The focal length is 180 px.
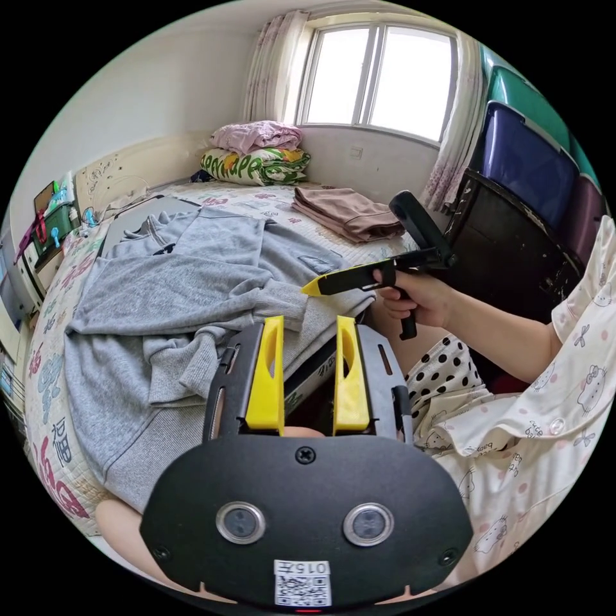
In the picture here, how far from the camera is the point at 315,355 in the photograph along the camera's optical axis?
0.949 ft

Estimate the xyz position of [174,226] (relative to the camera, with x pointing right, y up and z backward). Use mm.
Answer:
(-521, 335, -528)

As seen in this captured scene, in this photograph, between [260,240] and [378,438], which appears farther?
[260,240]

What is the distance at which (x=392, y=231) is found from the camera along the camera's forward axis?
693 millimetres

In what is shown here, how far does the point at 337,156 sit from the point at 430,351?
6.050 ft

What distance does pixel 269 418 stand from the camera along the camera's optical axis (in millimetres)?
63

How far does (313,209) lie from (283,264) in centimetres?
49.1

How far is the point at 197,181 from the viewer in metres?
1.51

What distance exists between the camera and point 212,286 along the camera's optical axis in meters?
0.33

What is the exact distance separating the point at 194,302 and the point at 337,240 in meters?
0.51

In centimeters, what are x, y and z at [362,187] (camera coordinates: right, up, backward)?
(48.1, 114.9, -135.8)

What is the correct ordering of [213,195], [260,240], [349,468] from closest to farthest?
1. [349,468]
2. [260,240]
3. [213,195]

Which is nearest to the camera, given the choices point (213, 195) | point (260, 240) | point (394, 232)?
point (260, 240)

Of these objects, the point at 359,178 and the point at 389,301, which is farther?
the point at 359,178

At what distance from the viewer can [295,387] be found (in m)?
0.25

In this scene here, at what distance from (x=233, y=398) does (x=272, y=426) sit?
0.81 inches

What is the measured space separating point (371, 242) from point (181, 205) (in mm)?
1077

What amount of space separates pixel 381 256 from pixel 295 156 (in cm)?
158.5

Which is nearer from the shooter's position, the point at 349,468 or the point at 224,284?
the point at 349,468

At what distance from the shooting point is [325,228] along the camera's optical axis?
67.2cm

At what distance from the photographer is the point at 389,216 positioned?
2.235 feet

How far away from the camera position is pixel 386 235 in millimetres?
685

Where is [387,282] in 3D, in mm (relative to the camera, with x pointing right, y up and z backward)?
(98, 40, -211)
